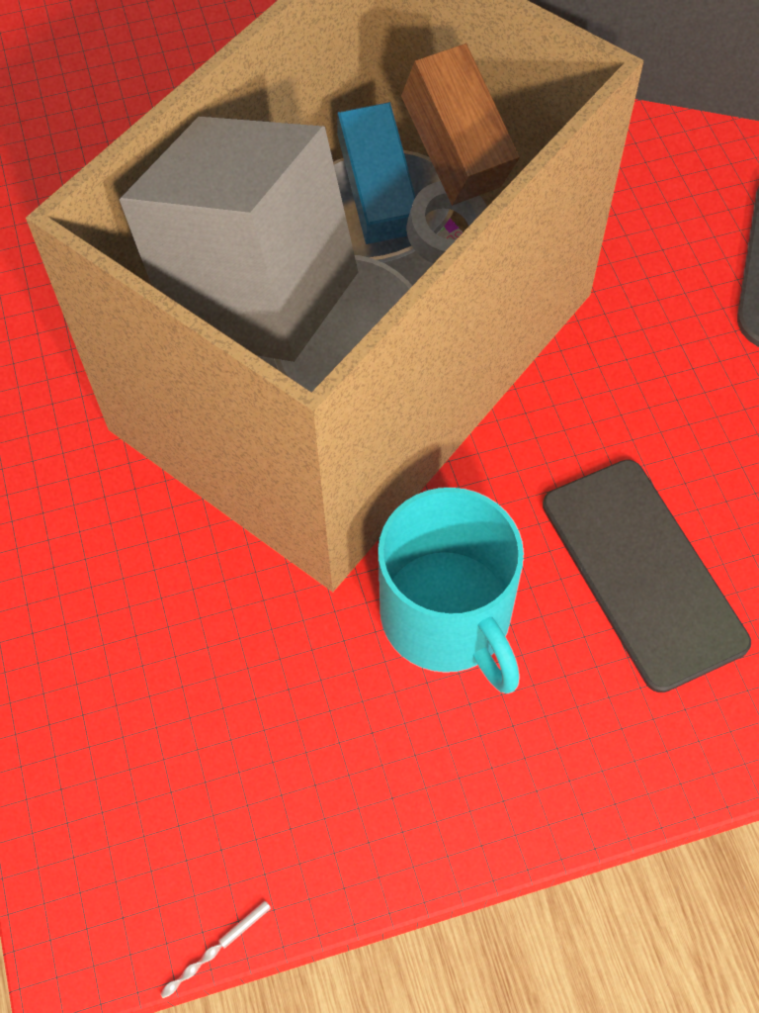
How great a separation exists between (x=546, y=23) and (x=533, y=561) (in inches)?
13.00

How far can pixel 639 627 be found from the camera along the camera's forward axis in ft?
2.57

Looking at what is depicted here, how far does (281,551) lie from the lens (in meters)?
0.81

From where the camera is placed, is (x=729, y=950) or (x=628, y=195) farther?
(x=729, y=950)

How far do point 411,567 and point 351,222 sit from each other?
0.776ft

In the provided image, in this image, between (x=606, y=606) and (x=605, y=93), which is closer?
(x=605, y=93)

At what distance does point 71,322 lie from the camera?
0.75 m

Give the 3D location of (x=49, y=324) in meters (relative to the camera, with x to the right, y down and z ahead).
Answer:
(-0.239, -0.132, 0.906)

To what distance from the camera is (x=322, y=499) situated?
693 millimetres

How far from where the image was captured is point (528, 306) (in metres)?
0.80

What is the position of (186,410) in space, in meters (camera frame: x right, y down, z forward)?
(-0.113, -0.056, 0.730)

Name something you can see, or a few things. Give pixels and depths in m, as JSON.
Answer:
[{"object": "box", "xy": [246, 230], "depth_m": 0.647}]

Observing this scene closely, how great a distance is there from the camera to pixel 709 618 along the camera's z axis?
2.580 feet

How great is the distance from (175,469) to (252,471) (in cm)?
11.4

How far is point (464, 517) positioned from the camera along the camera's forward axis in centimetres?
76.7

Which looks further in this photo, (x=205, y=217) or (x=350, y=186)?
(x=350, y=186)

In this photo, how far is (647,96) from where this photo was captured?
820 mm

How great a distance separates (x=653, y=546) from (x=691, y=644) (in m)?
0.07
